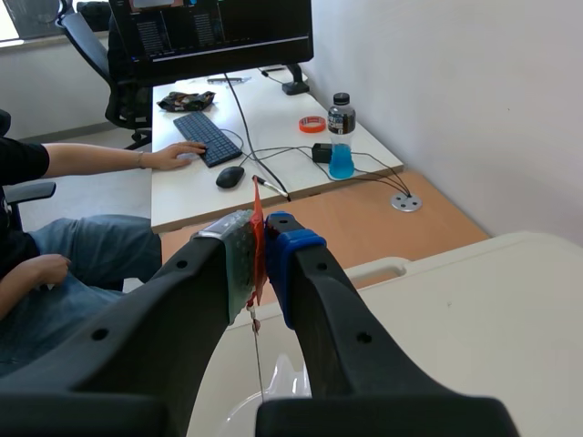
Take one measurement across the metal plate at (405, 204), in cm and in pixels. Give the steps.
Physical size ~ 7.5 cm
Edge pixels: (391, 202), (422, 202)
Apparent size = 422 - 391 = 31 px
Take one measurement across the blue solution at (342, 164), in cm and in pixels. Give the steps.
Physical size ~ 9.3 cm
Edge pixels: (342, 144), (342, 178)
Apparent size = 178 - 144 = 34 px
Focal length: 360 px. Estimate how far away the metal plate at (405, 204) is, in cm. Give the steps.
Distance from the camera = focal length * physical size / apparent size = 360 * 7.5 / 31 = 87.1 cm
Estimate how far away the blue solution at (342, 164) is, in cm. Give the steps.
Distance from the camera = focal length * physical size / apparent size = 360 * 9.3 / 34 = 98.5 cm
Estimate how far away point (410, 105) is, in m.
0.937
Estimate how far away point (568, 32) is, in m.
0.514
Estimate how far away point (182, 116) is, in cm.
135.2
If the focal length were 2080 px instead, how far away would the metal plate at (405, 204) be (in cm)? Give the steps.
Distance from the camera = focal length * physical size / apparent size = 2080 * 7.5 / 31 = 503.2 cm
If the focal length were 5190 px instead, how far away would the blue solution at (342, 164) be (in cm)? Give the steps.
Distance from the camera = focal length * physical size / apparent size = 5190 * 9.3 / 34 = 1419.6 cm
